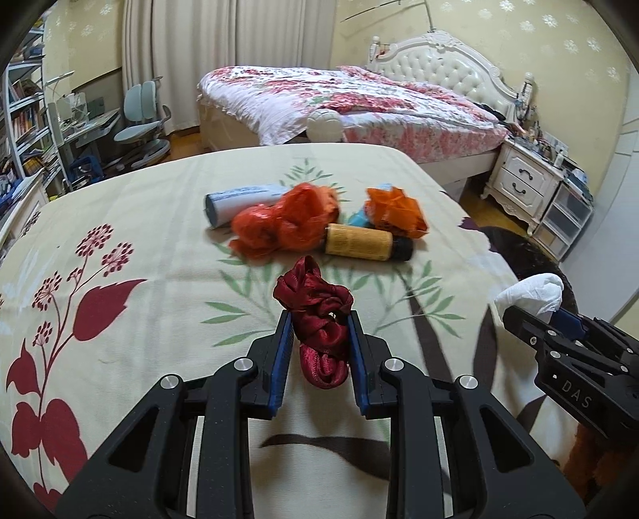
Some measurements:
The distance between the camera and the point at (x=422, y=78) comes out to 185 cm.
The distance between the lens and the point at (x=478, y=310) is 17 cm.
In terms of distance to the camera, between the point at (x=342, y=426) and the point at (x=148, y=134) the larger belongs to the point at (x=148, y=134).
